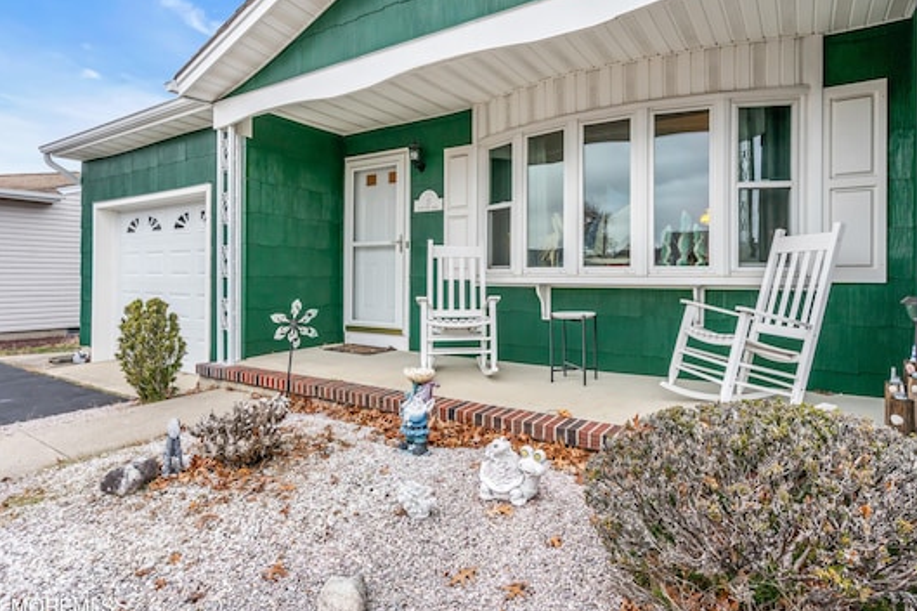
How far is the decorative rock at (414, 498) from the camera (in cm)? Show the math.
Edge pixels: (396, 499), (437, 499)
Physical size ~ 15.2 cm
Size in pixels = 437 - 396 = 41 px
Focal length ~ 520 px
Distance from the camera = focal length * physical size / size in pixels = 520 * 15.2 / 41 = 192.8 cm
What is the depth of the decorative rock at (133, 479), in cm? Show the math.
Edge pixels: (100, 491), (160, 463)
Physical size ~ 28.6 cm
Size in pixels = sqrt((160 - 100)**2 + (491 - 463)**2) = 66 px
Distance from the camera = focal length * physical size / size in pixels = 520 * 28.6 / 66 = 225.3 cm
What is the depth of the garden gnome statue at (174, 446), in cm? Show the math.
Edge pixels: (173, 417), (173, 474)
Physical size ~ 26.8 cm
Size in pixels = 474 - 417 = 57 px
Distance from the camera = focal length * physical size / size in pixels = 520 * 26.8 / 57 = 244.5 cm
